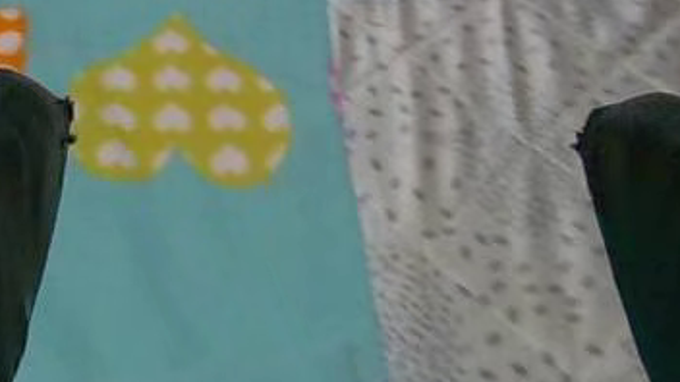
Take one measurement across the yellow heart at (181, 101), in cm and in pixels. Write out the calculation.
True size: about 12.5 cm
Edges: (71, 94), (287, 108)
Size in the image = sqrt((287 - 71)^2 + (108 - 94)^2) = 216 px
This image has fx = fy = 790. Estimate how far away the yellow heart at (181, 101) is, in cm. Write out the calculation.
Distance from the camera = focal length * true size / size in the image = 790 * 12.5 / 216 = 45.7 cm
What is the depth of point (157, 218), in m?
0.407
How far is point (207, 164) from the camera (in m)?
0.431
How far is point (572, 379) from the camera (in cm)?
37.3
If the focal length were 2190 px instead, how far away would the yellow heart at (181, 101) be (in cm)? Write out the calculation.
Distance from the camera = focal length * true size / size in the image = 2190 * 12.5 / 216 = 126.7 cm
